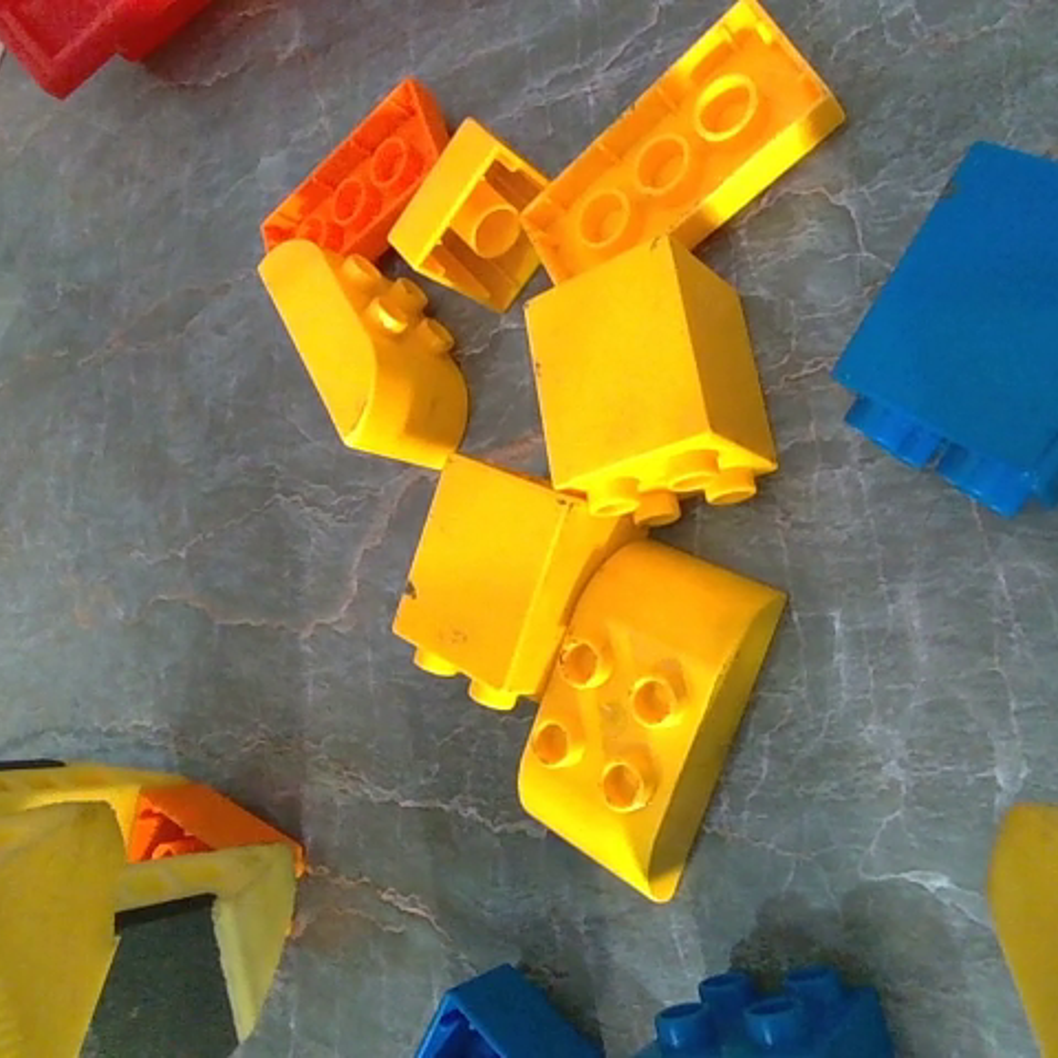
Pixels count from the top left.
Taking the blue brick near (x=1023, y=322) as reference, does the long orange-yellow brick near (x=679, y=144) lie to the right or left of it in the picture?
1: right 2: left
2
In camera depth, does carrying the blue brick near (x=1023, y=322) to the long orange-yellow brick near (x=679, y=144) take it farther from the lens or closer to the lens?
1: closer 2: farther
2
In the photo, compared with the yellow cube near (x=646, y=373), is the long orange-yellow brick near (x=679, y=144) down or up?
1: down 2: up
2
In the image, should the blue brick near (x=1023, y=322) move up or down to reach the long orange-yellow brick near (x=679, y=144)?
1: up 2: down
1
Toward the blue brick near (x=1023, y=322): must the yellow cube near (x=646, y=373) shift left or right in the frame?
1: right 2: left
1
